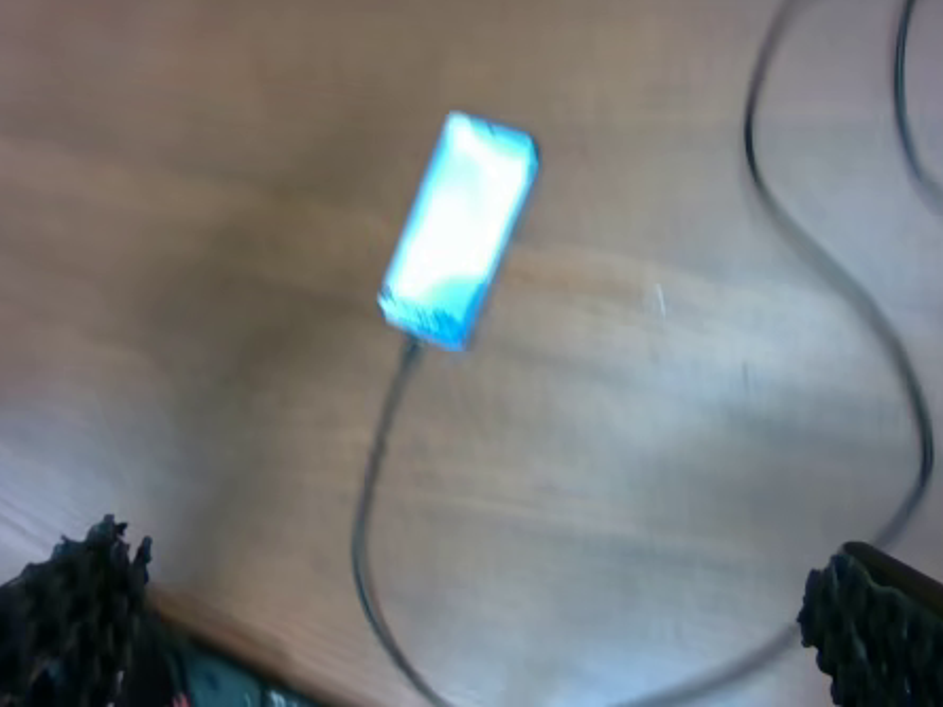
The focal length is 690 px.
(1) What is the separation between the fingertips and the phone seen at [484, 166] in inches?
Solution: Something like 17.1 inches.
